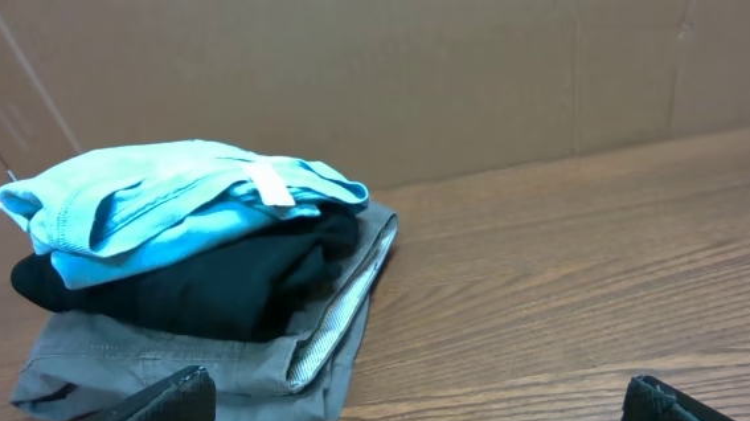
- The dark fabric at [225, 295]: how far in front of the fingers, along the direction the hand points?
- Roughly 148 mm
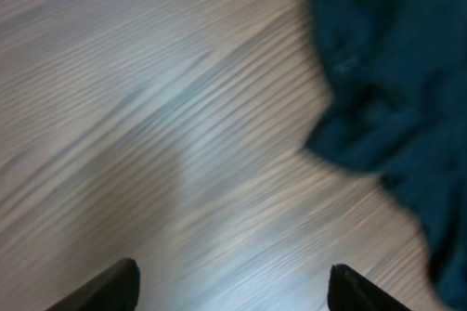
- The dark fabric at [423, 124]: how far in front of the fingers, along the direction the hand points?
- Roughly 254 mm
